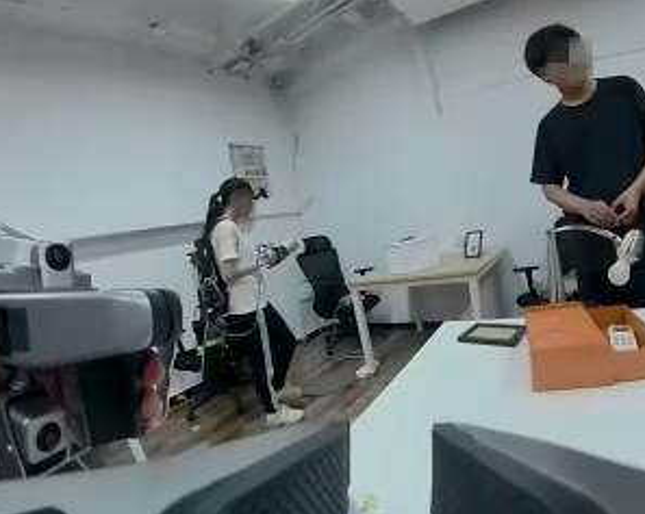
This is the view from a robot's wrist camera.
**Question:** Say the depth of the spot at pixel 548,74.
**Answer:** 92.7 centimeters.

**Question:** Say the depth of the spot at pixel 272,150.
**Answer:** 364.0 centimeters.

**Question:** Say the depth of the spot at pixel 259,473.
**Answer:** 7.3 centimeters.

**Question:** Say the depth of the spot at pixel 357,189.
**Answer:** 338.6 centimeters.

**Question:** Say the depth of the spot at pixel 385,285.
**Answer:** 222.5 centimeters.

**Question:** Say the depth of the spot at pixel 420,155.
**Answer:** 287.6 centimeters.

